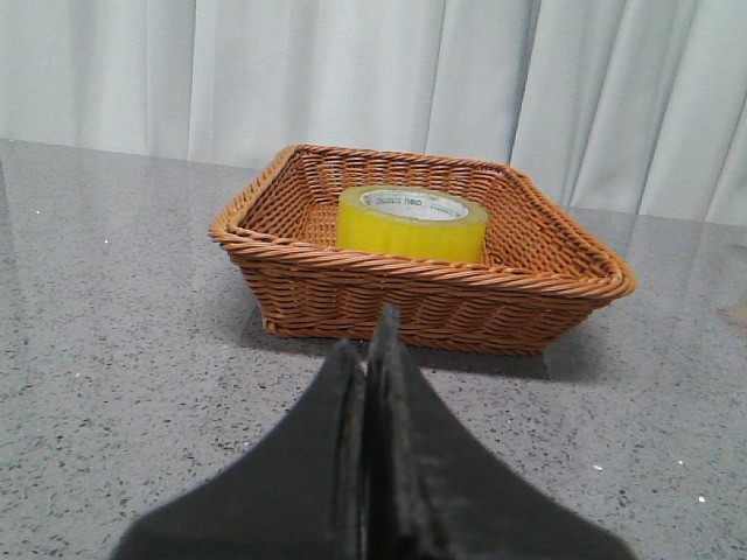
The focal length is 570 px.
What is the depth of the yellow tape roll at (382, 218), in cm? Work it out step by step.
True size ≈ 10.5 cm
Opposite edges: (338, 214), (485, 229)
Apparent size = √((485 − 338)² + (229 − 214)²) = 148 px
Distance from the camera = focal length × true size / apparent size = 570 × 10.5 / 148 = 40.4 cm
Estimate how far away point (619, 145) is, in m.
0.776
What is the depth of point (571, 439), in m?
0.285
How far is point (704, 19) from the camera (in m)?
0.716
